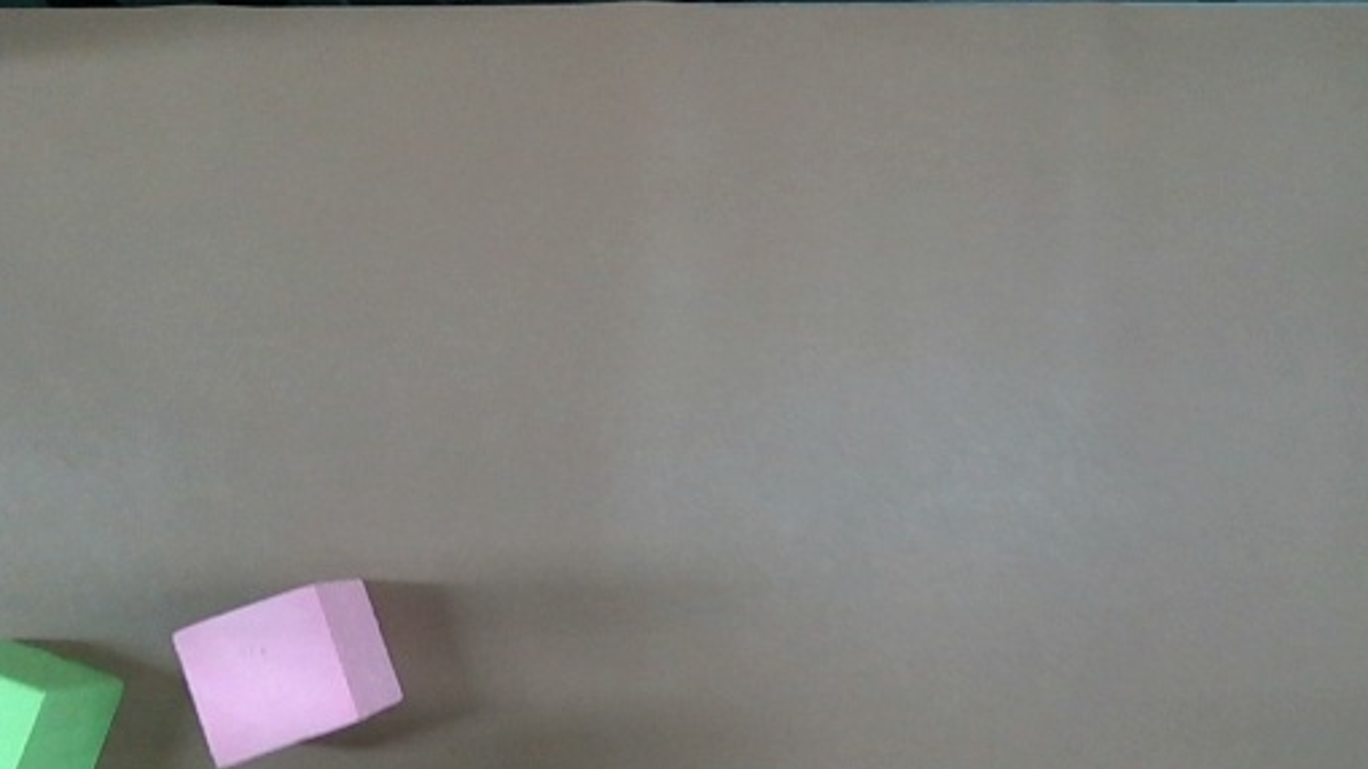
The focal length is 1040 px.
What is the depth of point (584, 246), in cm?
48.5
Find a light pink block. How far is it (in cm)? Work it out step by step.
Location: (286, 670)
Edges: (195, 700), (381, 638)
Span in the image = sqrt((381 - 195)^2 + (700 - 638)^2) = 196 px
Actual span ≈ 7.8 cm
Distance from the camera = focal length * actual span / span in the image = 1040 * 7.8 / 196 = 41.4 cm
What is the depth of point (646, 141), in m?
0.486
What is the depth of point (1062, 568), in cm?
47.7
